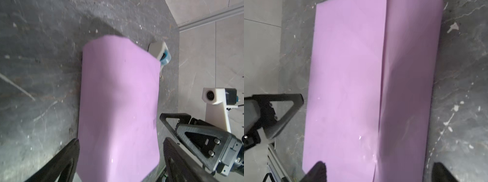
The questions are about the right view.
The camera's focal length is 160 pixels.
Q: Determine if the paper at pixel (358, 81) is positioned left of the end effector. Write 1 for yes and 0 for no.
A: 1
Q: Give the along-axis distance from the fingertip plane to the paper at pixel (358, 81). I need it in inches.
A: Estimated 2.3 in.
